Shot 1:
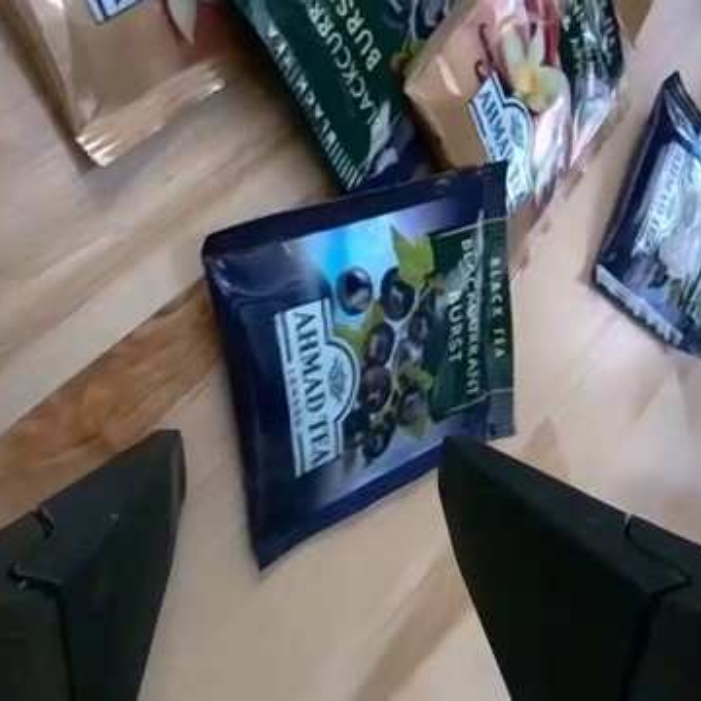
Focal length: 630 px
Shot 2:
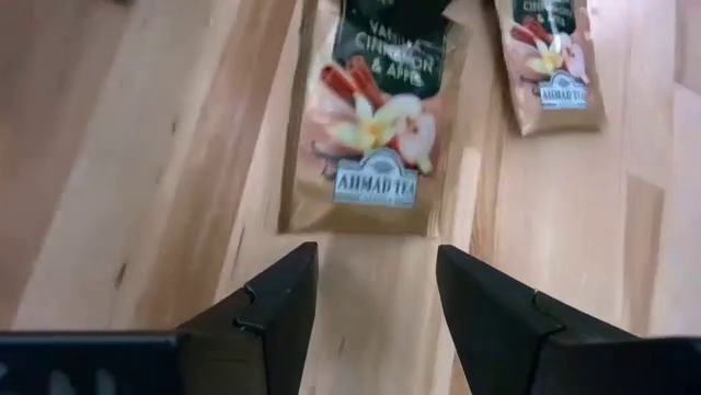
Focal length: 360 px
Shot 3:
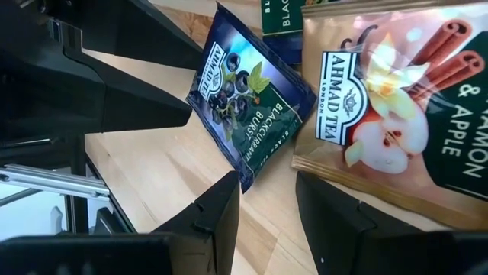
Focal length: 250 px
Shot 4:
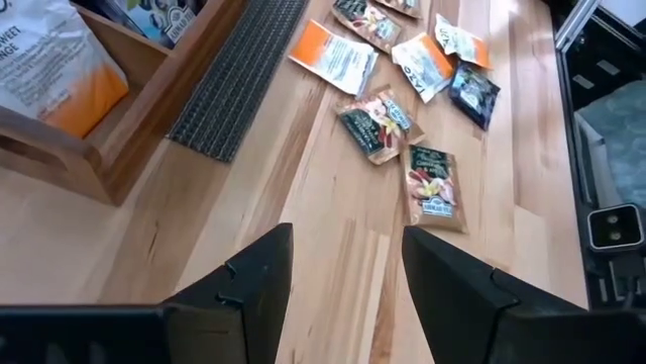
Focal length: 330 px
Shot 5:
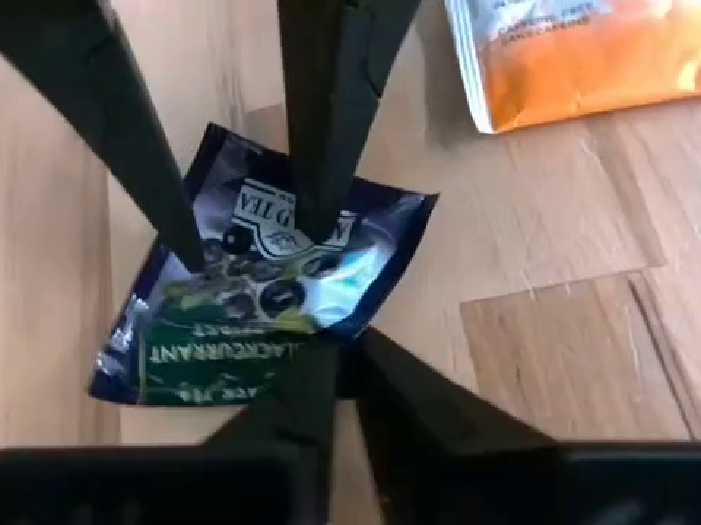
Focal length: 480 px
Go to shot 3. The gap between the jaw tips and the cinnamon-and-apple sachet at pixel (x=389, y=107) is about 5.5 centimeters.
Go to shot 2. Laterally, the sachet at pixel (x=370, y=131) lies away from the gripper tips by 0.5 centimeters to the left.
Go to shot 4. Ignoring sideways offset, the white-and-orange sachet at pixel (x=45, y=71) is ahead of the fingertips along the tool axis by 7.4 centimeters.
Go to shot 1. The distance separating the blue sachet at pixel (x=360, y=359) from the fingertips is 2.2 centimeters.
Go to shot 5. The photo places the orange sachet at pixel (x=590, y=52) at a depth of 9.1 centimeters.
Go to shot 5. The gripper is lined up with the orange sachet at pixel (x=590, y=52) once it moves 4.5 centimeters to the right and 6.2 centimeters up.
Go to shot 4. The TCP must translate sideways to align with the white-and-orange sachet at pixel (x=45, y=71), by 15.0 centimeters to the left.
